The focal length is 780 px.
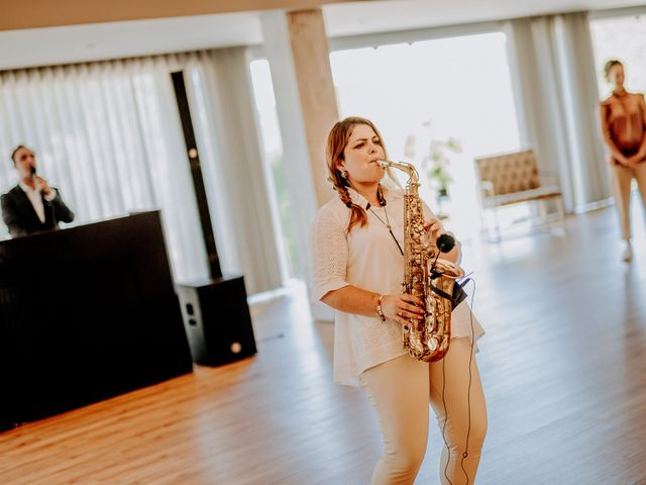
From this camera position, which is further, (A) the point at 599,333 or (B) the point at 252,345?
(B) the point at 252,345

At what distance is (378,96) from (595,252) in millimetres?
3559

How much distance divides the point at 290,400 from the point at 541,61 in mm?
7502

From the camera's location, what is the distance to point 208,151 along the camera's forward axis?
813cm

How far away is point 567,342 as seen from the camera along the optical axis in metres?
4.70

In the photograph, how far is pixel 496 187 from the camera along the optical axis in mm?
9641

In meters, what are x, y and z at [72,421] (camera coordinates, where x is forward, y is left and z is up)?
(4.85, 1.57, -1.12)

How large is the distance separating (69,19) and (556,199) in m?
6.74

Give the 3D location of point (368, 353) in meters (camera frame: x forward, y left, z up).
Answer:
(2.25, -0.13, -0.32)

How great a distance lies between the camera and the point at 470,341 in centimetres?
236

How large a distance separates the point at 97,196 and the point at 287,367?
3.25 meters

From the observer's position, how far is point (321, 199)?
6.36 m

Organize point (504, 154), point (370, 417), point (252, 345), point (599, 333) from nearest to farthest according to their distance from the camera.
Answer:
point (370, 417) → point (599, 333) → point (252, 345) → point (504, 154)

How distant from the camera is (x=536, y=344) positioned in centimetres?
479

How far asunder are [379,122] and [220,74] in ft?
8.00

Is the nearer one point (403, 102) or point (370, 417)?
point (370, 417)

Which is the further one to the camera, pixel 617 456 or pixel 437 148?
pixel 437 148

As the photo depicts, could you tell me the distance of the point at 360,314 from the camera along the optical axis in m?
2.25

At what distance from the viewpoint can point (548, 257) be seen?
769cm

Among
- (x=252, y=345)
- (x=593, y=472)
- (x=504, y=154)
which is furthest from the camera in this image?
(x=504, y=154)

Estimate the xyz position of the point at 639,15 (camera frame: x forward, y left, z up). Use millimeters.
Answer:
(11445, -4666, 3342)

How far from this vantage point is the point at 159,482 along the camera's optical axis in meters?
3.59

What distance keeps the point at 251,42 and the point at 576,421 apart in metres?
5.72
